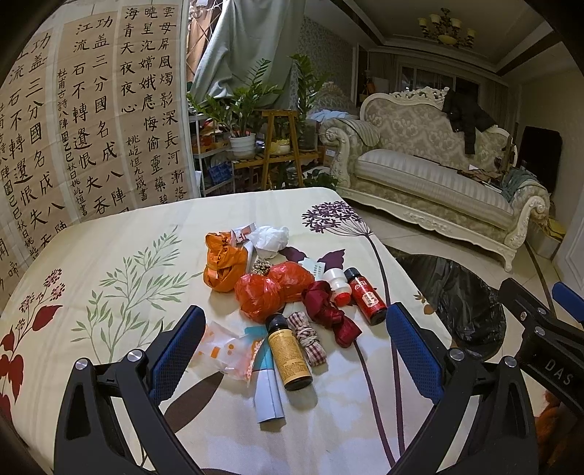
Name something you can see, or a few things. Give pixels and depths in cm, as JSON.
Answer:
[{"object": "cream carved sofa", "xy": [438, 174], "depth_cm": 125.6}, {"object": "floral-clothed worktop", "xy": [110, 255], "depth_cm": 29.2}]

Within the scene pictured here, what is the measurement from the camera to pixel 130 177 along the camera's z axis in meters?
0.746

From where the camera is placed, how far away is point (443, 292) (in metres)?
0.396

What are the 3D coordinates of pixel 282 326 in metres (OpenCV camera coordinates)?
(-0.011, 0.073, 0.192)

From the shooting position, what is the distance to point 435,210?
134.8 cm

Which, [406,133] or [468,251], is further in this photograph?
[406,133]

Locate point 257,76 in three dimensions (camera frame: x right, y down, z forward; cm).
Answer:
(-21.1, -96.9, 100.1)

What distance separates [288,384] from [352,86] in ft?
16.941

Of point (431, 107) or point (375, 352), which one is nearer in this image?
point (375, 352)

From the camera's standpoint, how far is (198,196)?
110.7 centimetres

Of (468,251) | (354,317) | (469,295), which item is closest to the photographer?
(354,317)

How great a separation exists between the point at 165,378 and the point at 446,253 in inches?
65.90

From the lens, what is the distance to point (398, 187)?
1.416m

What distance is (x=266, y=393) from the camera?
14.8 cm

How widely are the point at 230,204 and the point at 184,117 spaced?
77.7 cm

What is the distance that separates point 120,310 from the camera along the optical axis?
0.680ft

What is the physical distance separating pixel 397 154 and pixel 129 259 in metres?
1.742

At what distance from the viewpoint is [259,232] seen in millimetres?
287
